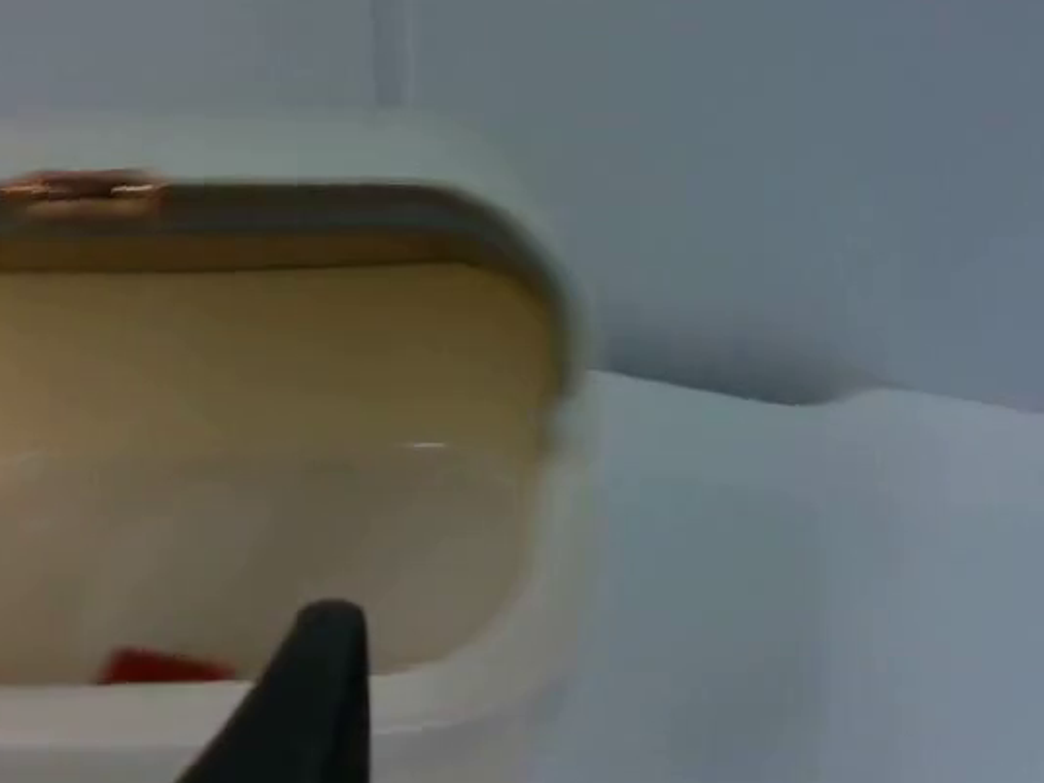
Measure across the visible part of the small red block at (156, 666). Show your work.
Actual size ~ 5.5 cm
Edges: (105, 666), (226, 666)
Size in pixels = 226 - 105 = 121 px
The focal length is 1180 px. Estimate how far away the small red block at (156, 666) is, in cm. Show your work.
Depth = focal length * actual size / size in pixels = 1180 * 5.5 / 121 = 53.6 cm
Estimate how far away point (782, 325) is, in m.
0.640
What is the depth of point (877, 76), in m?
0.530
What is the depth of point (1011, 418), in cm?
63.2
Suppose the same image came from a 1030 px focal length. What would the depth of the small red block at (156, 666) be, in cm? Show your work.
Depth = focal length * actual size / size in pixels = 1030 * 5.5 / 121 = 46.8 cm
